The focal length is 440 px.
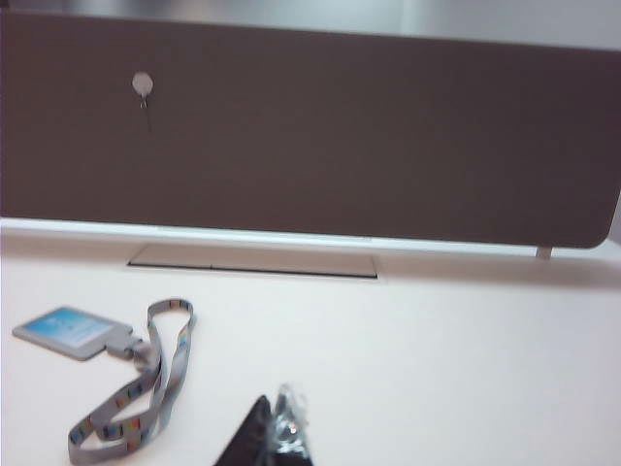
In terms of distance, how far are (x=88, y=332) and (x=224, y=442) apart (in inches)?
8.57

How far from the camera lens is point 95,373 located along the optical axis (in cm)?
41.2

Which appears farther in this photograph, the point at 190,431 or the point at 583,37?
the point at 583,37

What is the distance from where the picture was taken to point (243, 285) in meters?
0.606

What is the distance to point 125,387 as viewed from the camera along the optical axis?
1.230ft

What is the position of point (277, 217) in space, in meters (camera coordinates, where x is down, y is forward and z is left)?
(-0.023, 0.752, 0.065)

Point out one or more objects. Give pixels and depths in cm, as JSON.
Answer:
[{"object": "tabletop", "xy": [437, 359], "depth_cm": 46.6}, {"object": "lanyard", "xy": [136, 398], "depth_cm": 37.9}, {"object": "ID card", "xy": [65, 331], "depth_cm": 46.7}]

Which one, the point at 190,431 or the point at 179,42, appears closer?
the point at 190,431

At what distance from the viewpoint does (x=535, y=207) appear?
0.744 meters

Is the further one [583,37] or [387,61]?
[583,37]

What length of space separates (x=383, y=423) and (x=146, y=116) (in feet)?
1.869

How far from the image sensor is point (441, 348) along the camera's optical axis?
48.7 centimetres

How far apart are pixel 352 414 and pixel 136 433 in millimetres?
173

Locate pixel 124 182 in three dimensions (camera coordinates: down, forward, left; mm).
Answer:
(-82, 731, 316)

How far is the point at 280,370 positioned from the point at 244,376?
3.6 centimetres

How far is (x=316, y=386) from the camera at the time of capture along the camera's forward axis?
41.2 cm

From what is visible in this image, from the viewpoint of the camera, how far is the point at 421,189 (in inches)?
28.90

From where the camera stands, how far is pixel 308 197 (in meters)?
0.739
